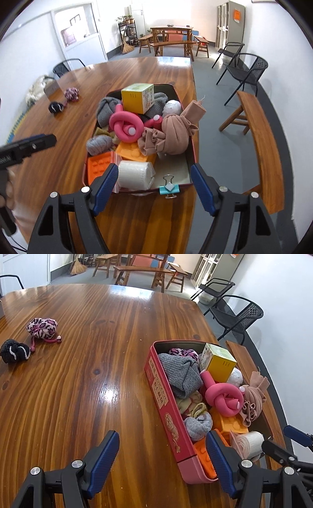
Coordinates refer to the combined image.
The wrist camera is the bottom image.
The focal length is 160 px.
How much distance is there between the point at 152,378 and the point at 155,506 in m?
0.207

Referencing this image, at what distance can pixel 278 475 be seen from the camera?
56 millimetres

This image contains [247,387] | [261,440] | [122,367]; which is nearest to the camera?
[261,440]

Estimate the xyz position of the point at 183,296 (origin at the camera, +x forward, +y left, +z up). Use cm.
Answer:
(267.0, -49.6, 165.5)

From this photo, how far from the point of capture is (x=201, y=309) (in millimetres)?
2479

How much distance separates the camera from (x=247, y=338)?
183.9cm

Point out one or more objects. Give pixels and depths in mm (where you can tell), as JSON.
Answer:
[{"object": "tin", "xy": [160, 396], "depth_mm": 247}, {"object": "black scrunchie", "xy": [14, 350]}, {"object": "small pink bead", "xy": [59, 338], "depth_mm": 288}, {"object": "leopard-print pouch", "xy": [42, 328], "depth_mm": 267}]

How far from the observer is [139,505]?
0.160 m

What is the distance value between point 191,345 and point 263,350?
5.780ft

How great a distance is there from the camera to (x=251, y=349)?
1754 millimetres

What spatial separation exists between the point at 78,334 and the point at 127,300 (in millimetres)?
250

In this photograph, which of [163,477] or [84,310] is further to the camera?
[84,310]

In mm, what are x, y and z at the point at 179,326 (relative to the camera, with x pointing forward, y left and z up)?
(452, -70, 169)

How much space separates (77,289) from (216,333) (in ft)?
6.485

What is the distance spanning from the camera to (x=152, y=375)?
271 mm

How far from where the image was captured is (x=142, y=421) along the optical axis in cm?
24.1

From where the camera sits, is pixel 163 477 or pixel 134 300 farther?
pixel 134 300

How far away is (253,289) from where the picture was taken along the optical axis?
5.698 ft
